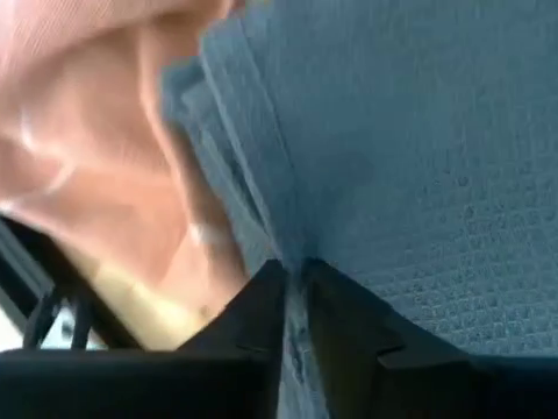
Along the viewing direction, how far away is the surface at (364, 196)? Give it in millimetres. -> ~121 mm
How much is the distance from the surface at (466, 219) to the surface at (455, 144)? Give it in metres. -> ~0.023 m
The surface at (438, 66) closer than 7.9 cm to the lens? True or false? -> False
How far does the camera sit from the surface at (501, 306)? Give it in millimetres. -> ~119 mm
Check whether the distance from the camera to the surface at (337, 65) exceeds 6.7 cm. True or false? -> True
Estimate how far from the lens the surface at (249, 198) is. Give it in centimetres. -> ~11.9 cm
